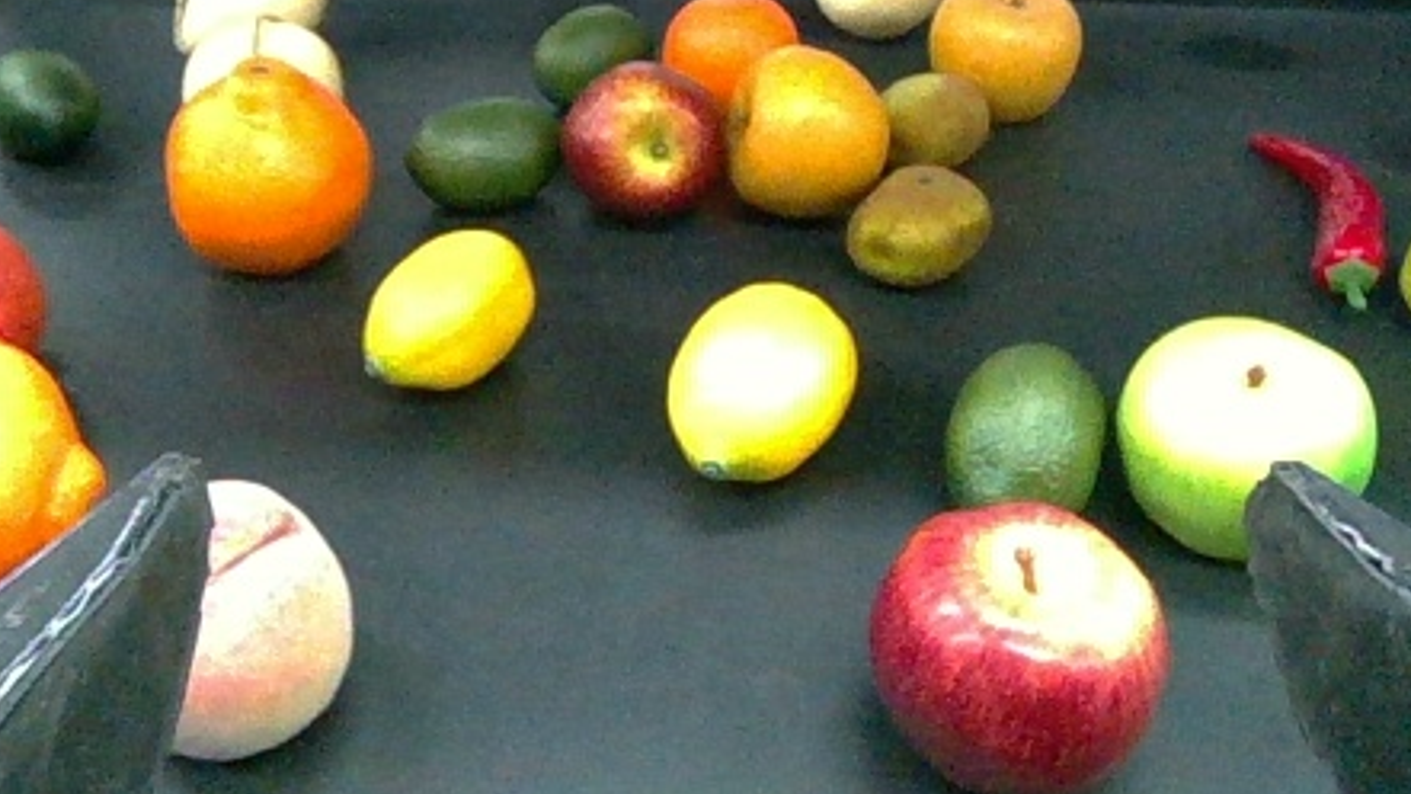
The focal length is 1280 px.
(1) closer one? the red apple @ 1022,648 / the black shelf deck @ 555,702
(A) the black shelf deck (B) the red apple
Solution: B
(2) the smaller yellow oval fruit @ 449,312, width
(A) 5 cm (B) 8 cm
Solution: B
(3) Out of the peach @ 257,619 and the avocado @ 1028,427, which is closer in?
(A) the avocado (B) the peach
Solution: B
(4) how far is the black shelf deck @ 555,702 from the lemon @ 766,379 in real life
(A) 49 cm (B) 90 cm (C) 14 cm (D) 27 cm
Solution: C
